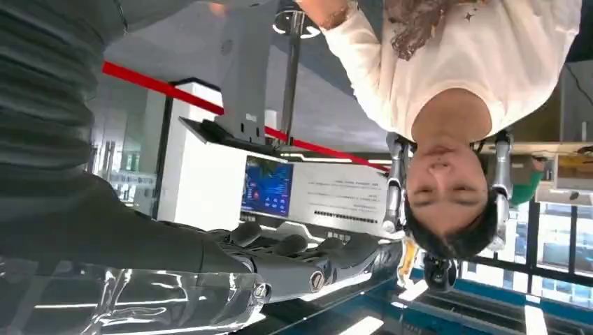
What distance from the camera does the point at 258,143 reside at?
153.1cm

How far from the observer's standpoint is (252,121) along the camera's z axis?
60.40 inches

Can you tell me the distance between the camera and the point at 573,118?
1904 mm

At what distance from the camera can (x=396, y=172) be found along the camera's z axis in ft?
6.383

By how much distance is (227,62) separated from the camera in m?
1.530

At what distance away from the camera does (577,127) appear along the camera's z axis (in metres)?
1.887

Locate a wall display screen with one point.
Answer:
(269, 186)
